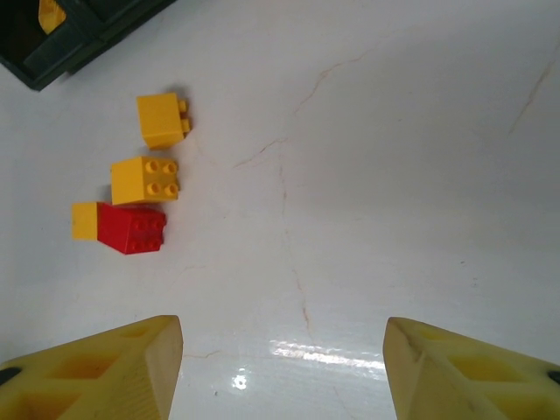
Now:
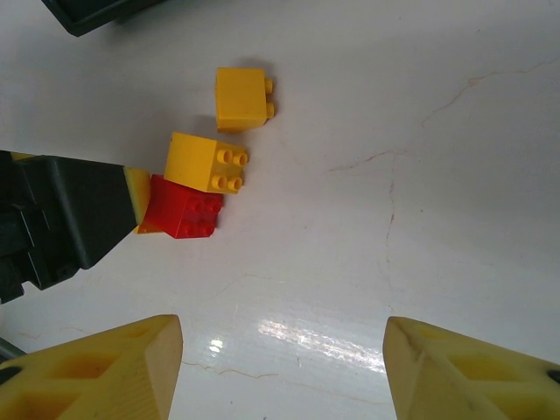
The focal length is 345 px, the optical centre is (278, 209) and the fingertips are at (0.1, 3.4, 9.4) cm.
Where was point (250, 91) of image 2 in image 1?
[165, 111]
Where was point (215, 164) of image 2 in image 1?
[146, 175]
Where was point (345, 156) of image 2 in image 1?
[245, 151]
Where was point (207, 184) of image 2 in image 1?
[143, 192]
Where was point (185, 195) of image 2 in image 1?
[128, 216]
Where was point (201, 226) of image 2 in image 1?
[148, 242]
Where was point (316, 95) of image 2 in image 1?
[219, 106]
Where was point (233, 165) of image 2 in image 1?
[163, 174]
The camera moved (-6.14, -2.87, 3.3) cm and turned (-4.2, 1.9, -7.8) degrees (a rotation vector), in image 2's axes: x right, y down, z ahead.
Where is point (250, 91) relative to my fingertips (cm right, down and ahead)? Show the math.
In image 1: (165, 111)
Lens distortion: small
Without the rotation = (165, 111) rotated by (4.2, -1.9, 7.8) degrees = (166, 66)
Disparity in x = 166 − 250 = -84 px
Pixels from centre = 166 − 278 = -112 px
Depth = (focal length × move right − pixels from centre × move ahead) / disparity = (345 × (-6.14) − (-112) × 3.3) / (-84) = (-2118.3 − (-369.6)) / (-84) = -1748.7 / (-84) = 20.8 cm
Right of the camera = (x − centre x) × depth / focal length = (250 − 278) × 20.8 / 345 = -1.7 cm
Down from the camera = (y − centre y) × depth / focal length = (91 − 209) × 20.8 / 345 = -7.1 cm
From the fingertips = (right, down, depth) − fingertips = (-1.7, -7.1, 20.8) − (0.1, 3.4, 9.4) = (-1.8, -10.5, 11.4) cm
Between the fingers? no
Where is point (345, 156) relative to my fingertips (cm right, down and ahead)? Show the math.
In image 1: (245, 151)
Lens distortion: small
Without the rotation = (245, 151) rotated by (4.2, -1.9, 7.8) degrees = (243, 120)
Disparity in x = 243 − 345 = -102 px
Pixels from centre = 243 − 278 = -35 px
Depth = (focal length × move right − pixels from centre × move ahead) / disparity = (345 × (-6.14) − (-35) × 3.3) / (-102) = (-2118.3 − (-115.5)) / (-102) = -2002.8 / (-102) = 19.6 cm
Right of the camera = (x − centre x) × depth / focal length = (345 − 278) × 19.6 / 345 = 3.8 cm
Down from the camera = (y − centre y) × depth / focal length = (156 − 209) × 19.6 / 345 = -3.0 cm
From the fingertips = (right, down, depth) − fingertips = (3.8, -3.0, 19.6) − (0.1, 3.4, 9.4) = (3.7, -6.4, 10.2) cm
Between the fingers? no
